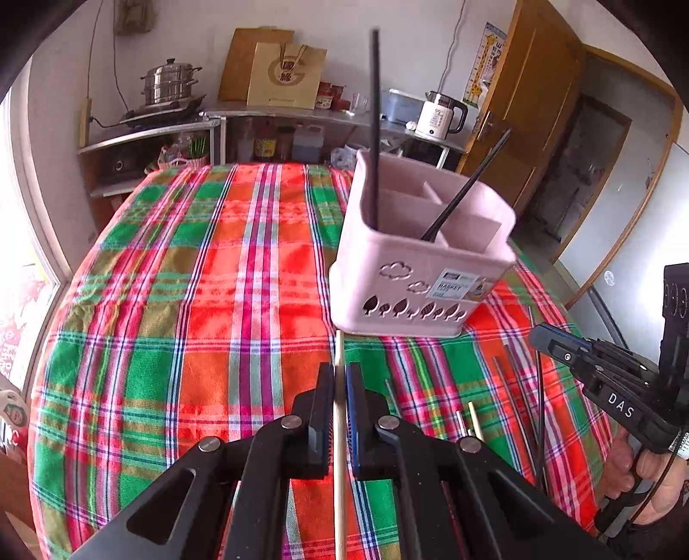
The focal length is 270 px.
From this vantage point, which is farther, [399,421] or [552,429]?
[552,429]

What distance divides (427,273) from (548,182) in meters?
3.564

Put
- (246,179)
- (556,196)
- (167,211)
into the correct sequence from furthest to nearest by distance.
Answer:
(556,196) → (246,179) → (167,211)

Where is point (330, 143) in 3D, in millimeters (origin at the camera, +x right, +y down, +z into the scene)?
(-63, -886, 1292)

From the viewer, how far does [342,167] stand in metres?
1.309

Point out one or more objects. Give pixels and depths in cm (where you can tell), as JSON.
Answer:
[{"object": "steel pot", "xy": [170, 84]}, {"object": "pink utensil basket", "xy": [414, 280], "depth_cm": 20.4}, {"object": "wooden chopstick", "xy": [339, 431], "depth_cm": 10.9}]

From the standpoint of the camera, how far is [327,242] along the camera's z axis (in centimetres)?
32.1

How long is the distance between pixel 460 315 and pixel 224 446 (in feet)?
0.801

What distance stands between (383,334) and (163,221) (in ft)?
1.056

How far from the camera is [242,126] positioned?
3.408ft

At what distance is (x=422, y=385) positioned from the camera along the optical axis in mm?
222

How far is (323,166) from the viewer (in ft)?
1.602

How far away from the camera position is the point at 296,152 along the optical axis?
4.031 feet

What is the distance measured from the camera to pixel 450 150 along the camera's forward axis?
107.3 cm

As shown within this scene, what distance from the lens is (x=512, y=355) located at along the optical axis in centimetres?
26.6

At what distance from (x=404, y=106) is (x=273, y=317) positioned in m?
1.336

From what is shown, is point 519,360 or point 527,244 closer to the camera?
point 519,360

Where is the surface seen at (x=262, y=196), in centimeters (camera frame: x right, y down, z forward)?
(-12.1, -16.1, 37.2)
